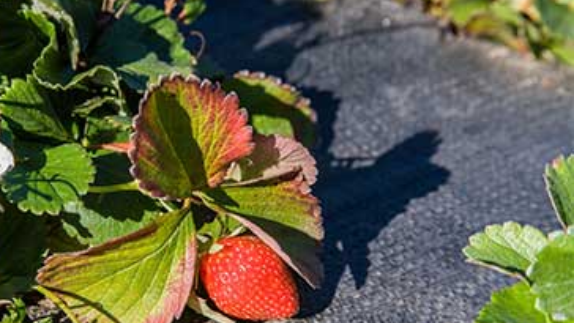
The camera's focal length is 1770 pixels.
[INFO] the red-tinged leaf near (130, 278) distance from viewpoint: 0.611 metres
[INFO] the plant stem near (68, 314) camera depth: 0.610 metres
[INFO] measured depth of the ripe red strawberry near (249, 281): 0.620 metres
